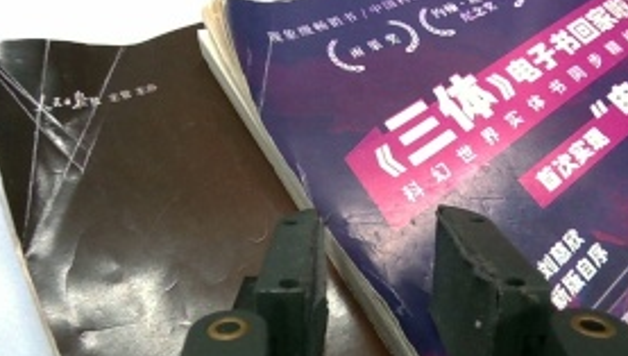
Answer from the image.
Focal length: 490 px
Guess how far the dark book seen at (x=132, y=214) is from the lens.
Answer: 5.0 inches
